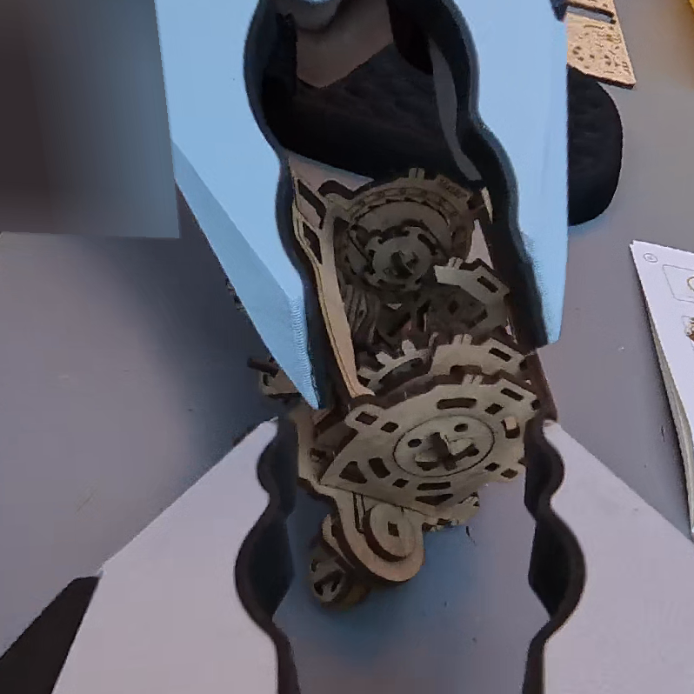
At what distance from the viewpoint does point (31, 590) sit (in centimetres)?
17.8

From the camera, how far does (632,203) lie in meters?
0.34

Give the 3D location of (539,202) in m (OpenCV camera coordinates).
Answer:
(0.042, -0.029, 0.153)

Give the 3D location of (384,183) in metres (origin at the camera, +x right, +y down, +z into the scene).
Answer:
(0.012, -0.040, 0.198)

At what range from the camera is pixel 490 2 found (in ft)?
0.51

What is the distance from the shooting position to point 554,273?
0.16 m

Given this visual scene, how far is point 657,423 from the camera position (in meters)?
0.24

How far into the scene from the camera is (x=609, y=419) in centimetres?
24.3

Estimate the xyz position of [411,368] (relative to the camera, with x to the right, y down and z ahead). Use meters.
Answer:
(0.016, 0.007, 0.163)

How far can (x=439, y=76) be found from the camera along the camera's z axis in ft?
0.62

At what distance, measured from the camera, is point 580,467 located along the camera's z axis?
10.9cm

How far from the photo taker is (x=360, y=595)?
167 millimetres
